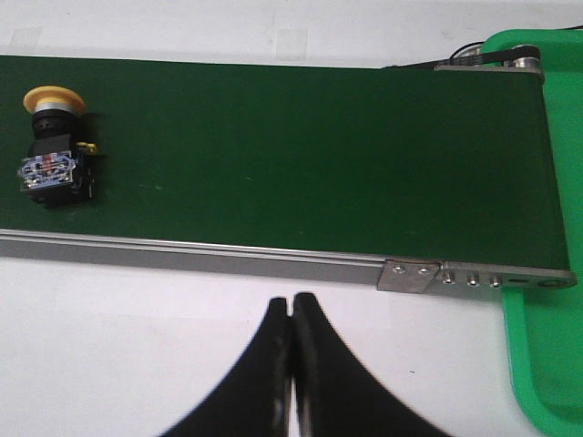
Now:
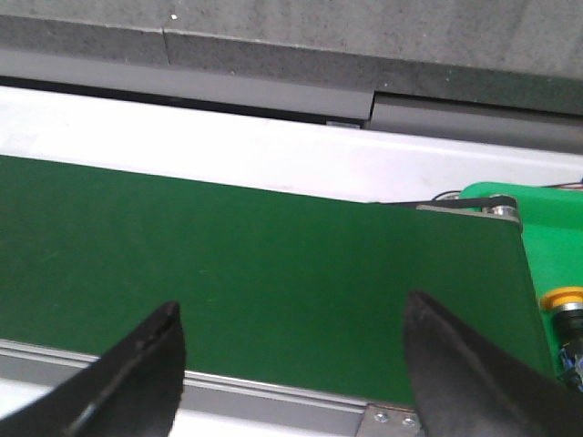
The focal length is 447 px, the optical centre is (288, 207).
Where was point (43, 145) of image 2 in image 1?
[48, 38]
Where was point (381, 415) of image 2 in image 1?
[398, 268]
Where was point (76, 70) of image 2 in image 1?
out of view
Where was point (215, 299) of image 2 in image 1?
[242, 181]
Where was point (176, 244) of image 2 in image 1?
[198, 132]
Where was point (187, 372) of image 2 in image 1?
[226, 246]
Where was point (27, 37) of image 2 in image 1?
out of view
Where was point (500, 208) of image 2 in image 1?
[522, 60]
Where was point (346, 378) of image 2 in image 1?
[367, 239]
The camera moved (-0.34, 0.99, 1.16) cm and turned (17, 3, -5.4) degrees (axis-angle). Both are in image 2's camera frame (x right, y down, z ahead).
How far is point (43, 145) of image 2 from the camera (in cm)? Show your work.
In image 1: (48, 38)
Lens distortion: small
Without the rotation = (48, 38) rotated by (-17, -3, 5.4) degrees = (46, 154)
Parallax in y = 154 - 145 = 9 px, too small to triangulate
Estimated depth ~ 47.4 cm
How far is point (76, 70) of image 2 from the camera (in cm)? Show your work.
In image 1: out of view, so can't triangulate
Estimated depth ~ 51.5 cm
